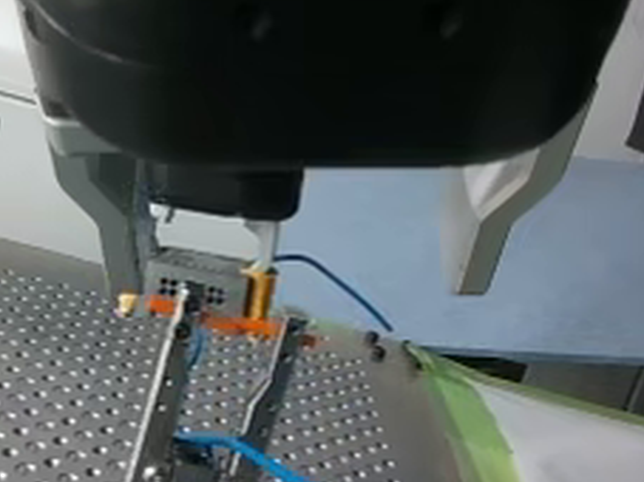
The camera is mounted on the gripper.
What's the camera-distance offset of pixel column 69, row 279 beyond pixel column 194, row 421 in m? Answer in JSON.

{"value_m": 0.141}

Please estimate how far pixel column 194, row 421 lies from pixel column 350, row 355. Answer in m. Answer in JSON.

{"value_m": 0.192}

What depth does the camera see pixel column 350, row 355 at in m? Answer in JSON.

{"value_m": 0.648}

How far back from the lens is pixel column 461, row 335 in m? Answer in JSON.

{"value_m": 0.731}

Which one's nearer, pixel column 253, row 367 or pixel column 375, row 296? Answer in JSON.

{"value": "pixel column 253, row 367"}

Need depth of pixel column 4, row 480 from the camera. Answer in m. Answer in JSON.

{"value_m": 0.376}

